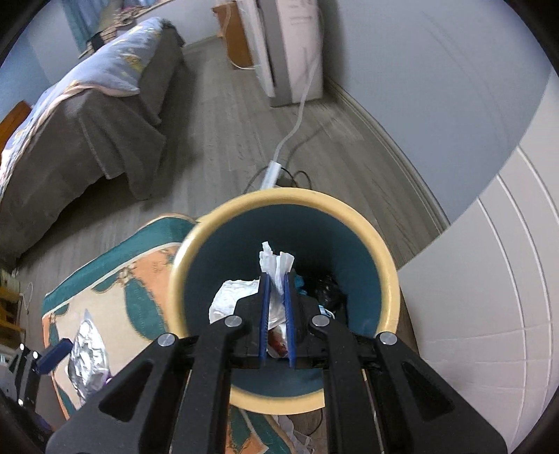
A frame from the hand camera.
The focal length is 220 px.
Q1. In this picture, how far from the camera is the surface at <438, 353>? (Unit: cm)
A1. 26.7 centimeters

Q2. Let me know the depth of the surface at <197, 320>. (Unit: cm)
A2. 23.8 centimeters

Q3. What depth would a depth sensor at the camera report for the surface at <343, 302>? (Unit: cm)
A3. 33.3 centimeters

